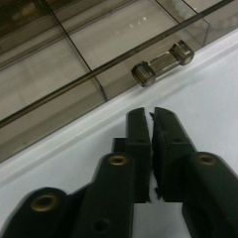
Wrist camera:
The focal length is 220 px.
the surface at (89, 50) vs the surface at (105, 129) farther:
the surface at (89, 50)
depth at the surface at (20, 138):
11.4 cm
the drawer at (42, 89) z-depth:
14.3 cm
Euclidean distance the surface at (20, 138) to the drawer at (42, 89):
4.1 cm
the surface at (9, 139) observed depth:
11.0 cm
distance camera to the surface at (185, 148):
6.7 cm
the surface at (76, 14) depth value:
16.7 cm
